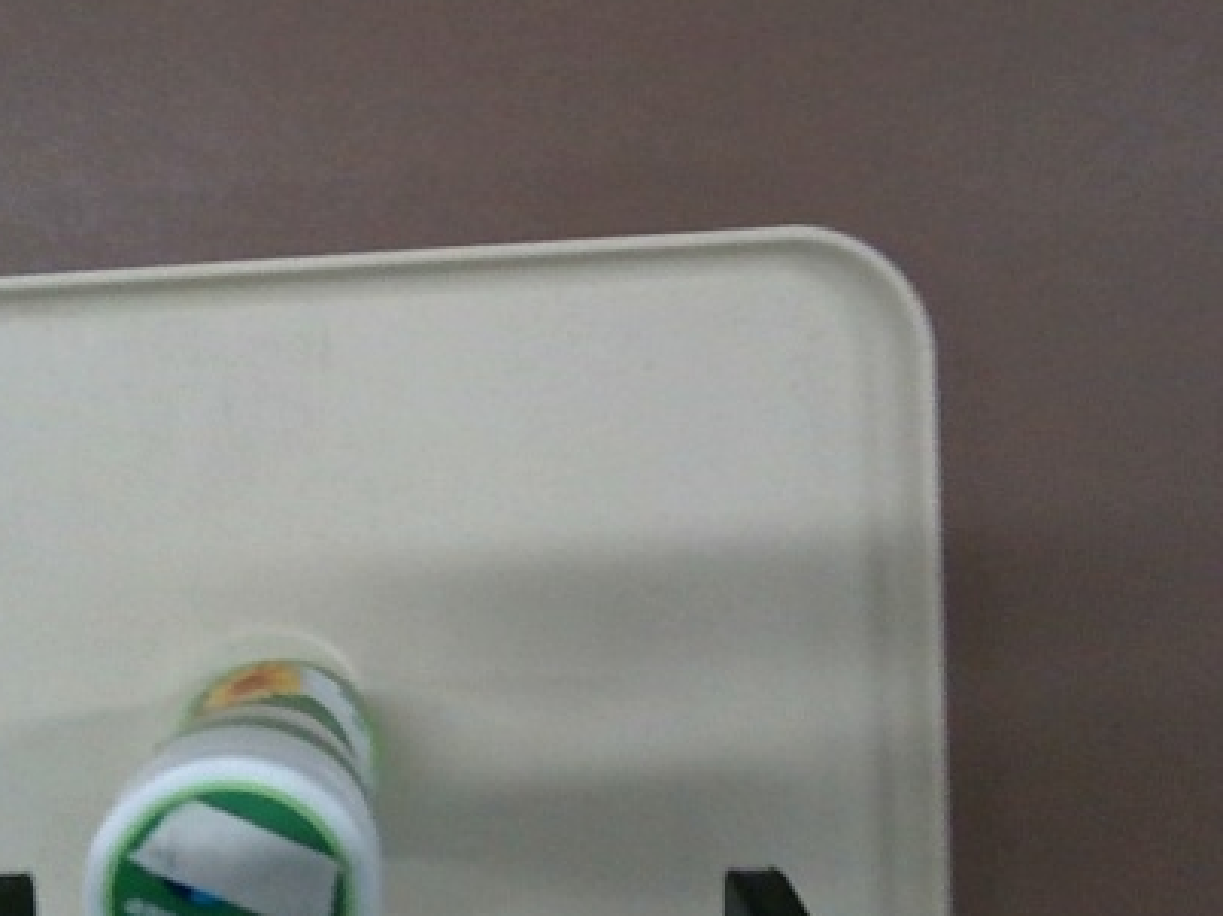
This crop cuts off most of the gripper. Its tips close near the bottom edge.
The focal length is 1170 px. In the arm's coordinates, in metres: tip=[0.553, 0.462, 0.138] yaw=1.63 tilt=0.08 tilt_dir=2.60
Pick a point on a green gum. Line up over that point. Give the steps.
Green gum: pixel (238, 865)
Going straight down, the gripper lands at: (401, 649)
Error right in the picture ≈ -0.029 m
Error up in the picture ≈ -0.020 m
Picture right, in the arm's axes = (cos(yaw), sin(yaw)) = (cos(1.63), sin(1.63)) = (-0.059, 0.998)
Picture up, in the arm's axes = (-sin(yaw), cos(yaw)) = (-0.998, -0.059)
Move = error right · picture right + error up · picture up = -0.029 · (-0.059, 0.998) + (-0.020) · (-0.998, -0.059) = (0.022, -0.028) m
Target = tip + move = (0.553, 0.462) + (0.022, -0.028) = (0.575, 0.434) m
Length of the move = √(0.022² + (-0.028)²) = 0.036 m
Already lined up (within 0.02 m)? 0.036 ≥ 0.02, so no
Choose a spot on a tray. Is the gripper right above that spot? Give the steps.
Tray: pixel (751, 508)
Going straight down, the gripper lands at: (401, 649)
Error right in the picture ≈ 0.091 m
Error up in the picture ≈ 0.034 m
Picture right, in the arm's axes = (cos(yaw), sin(yaw)) = (cos(1.63), sin(1.63)) = (-0.059, 0.998)
Picture up, in the arm's axes = (-sin(yaw), cos(yaw)) = (-0.998, -0.059)
Move = error right · picture right + error up · picture up = 0.091 · (-0.059, 0.998) + 0.034 · (-0.998, -0.059) = (-0.039, 0.089) m
Target = tip + move = (0.553, 0.462) + (-0.039, 0.089) = (0.514, 0.551) m
Length of the move = √((-0.039)² + 0.089²) = 0.097 m
Lined up (within 0.02 m)? 0.097 ≥ 0.02, so no
